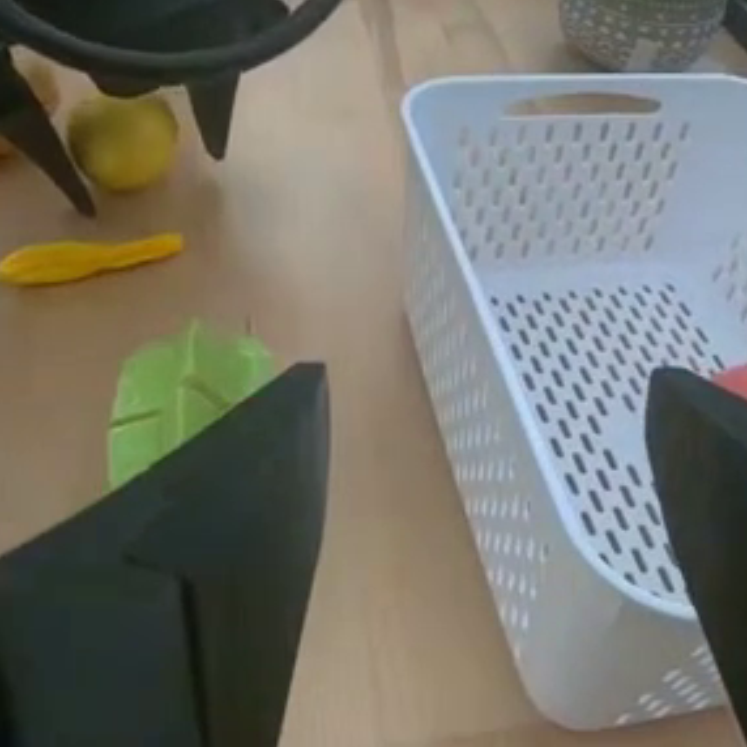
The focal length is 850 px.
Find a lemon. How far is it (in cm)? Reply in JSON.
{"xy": [124, 129], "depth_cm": 34.4}
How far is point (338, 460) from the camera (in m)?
0.28
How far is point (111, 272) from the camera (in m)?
0.33
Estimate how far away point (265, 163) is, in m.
0.39
